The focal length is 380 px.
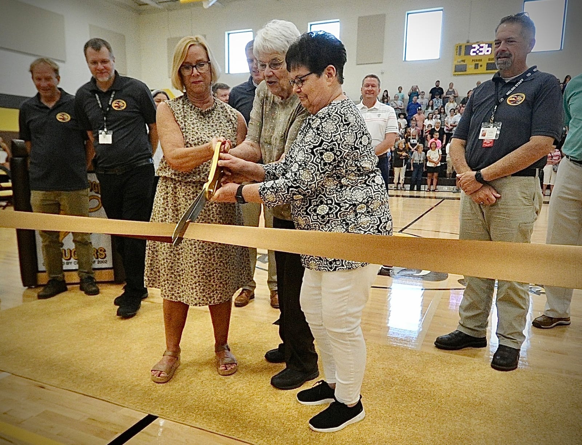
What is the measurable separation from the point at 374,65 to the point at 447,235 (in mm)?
2112

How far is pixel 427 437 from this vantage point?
4.31ft

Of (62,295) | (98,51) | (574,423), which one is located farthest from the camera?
(62,295)

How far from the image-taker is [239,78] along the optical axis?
3188 mm

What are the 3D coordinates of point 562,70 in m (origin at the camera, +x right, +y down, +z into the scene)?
(1.21, -0.68, 1.71)

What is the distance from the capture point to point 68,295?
9.01 feet

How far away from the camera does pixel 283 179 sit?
3.71 feet

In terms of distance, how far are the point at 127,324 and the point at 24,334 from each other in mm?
533

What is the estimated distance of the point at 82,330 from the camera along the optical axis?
7.16ft

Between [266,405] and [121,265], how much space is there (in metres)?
1.98

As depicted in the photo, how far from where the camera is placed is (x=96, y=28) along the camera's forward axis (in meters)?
2.24

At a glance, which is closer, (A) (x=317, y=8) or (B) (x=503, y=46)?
(B) (x=503, y=46)

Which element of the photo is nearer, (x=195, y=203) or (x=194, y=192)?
(x=195, y=203)

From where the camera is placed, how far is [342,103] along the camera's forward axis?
1.13 metres

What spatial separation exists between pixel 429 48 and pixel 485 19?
0.74 meters

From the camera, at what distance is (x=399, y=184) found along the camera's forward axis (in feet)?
26.2

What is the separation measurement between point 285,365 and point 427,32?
88.9 inches

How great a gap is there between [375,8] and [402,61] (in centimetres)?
136

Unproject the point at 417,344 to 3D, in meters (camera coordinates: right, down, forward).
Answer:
(0.66, 0.64, 2.01)

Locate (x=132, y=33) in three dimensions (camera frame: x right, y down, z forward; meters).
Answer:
(-1.33, -1.59, 3.21)

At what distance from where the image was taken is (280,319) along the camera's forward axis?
1.69 meters

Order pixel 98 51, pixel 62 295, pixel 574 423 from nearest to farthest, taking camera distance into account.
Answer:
pixel 574 423
pixel 98 51
pixel 62 295

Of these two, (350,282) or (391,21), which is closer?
(350,282)
